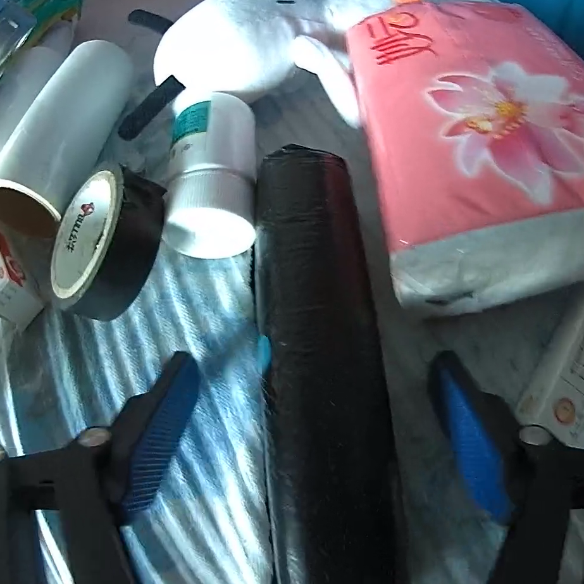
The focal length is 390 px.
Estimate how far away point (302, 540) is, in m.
0.068
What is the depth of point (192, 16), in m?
0.139
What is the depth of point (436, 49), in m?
0.110
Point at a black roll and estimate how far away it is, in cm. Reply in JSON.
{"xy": [338, 530], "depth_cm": 6.8}
